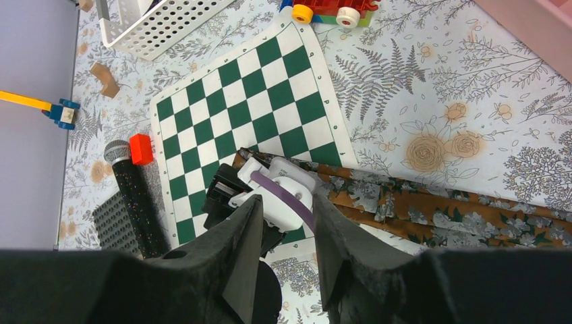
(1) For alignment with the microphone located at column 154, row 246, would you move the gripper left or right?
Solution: left
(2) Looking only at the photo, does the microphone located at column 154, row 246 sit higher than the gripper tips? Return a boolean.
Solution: false
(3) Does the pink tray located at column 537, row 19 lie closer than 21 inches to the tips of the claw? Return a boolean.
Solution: true
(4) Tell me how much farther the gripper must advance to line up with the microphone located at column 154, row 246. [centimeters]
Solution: 11.7 centimeters
